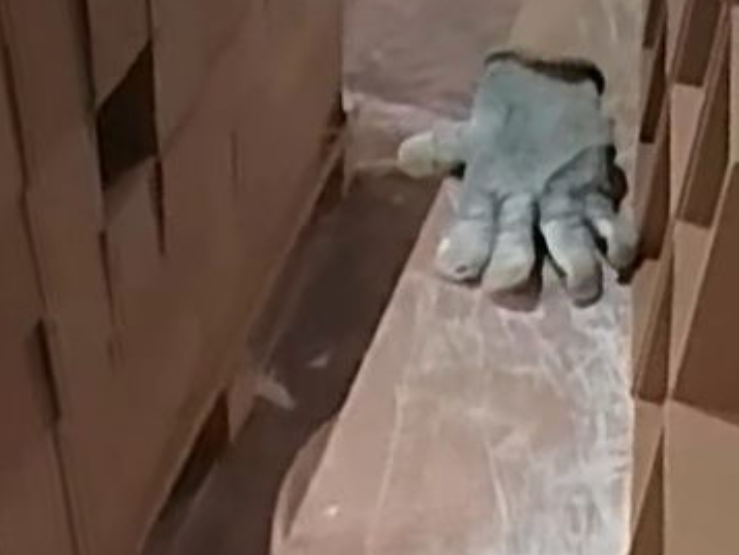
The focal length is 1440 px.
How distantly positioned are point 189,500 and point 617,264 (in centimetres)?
88.8

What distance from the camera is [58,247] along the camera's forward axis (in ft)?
3.60

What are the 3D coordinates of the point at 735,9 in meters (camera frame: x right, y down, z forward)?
(0.137, -0.100, 0.535)

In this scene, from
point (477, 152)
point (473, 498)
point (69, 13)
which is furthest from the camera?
point (69, 13)

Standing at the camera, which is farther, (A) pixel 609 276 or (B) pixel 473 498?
(A) pixel 609 276

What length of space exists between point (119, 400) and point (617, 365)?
0.66 meters

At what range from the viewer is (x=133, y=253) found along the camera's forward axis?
4.078 ft

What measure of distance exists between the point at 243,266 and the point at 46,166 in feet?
1.45

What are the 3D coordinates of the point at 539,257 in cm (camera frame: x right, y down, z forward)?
(8.9, -1.0, 75.0)

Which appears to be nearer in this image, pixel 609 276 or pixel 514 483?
pixel 514 483

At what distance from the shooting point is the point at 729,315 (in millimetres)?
503

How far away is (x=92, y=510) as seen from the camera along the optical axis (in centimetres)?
127.4

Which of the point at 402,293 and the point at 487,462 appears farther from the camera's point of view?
the point at 402,293

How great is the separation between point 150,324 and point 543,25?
0.50 meters

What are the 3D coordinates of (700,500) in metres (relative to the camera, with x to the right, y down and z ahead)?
(0.118, 0.079, 0.504)

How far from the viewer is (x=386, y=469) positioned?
2.126ft

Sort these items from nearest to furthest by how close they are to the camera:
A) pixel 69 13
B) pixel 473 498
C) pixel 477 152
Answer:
pixel 473 498 < pixel 477 152 < pixel 69 13

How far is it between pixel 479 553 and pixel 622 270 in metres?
0.20

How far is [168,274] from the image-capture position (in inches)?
51.60

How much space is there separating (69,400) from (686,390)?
0.76 meters

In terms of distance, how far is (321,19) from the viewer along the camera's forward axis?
1711 millimetres

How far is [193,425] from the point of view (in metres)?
1.47

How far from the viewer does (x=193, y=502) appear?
154.8cm
